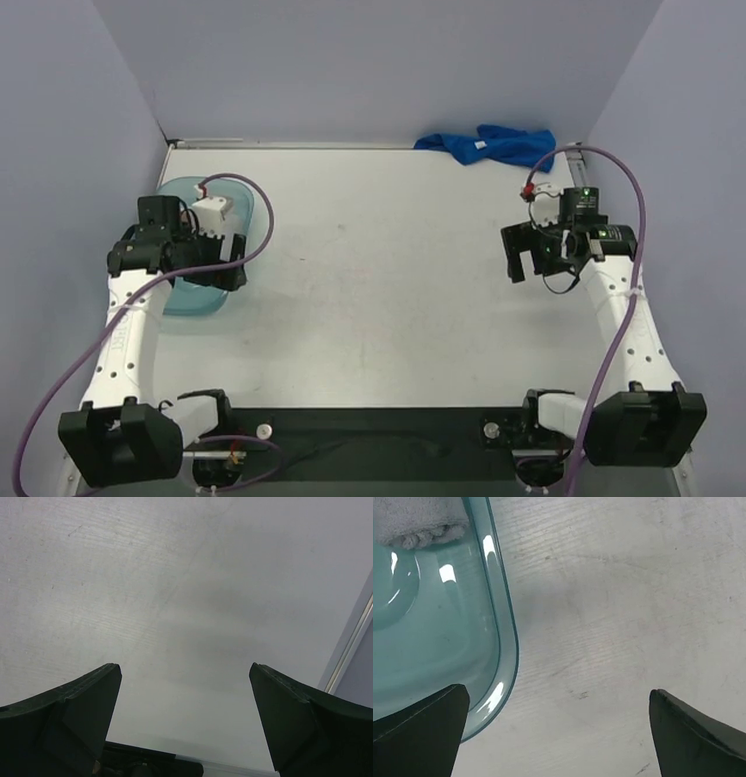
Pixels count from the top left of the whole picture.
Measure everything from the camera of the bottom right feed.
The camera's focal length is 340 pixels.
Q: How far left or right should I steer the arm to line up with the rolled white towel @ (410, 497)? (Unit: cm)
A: left: 10.1 centimeters
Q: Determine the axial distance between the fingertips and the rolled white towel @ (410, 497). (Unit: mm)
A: 137 millimeters
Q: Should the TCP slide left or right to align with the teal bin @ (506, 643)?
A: left
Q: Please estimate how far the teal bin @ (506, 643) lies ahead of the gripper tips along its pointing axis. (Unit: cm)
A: 6.7 centimeters
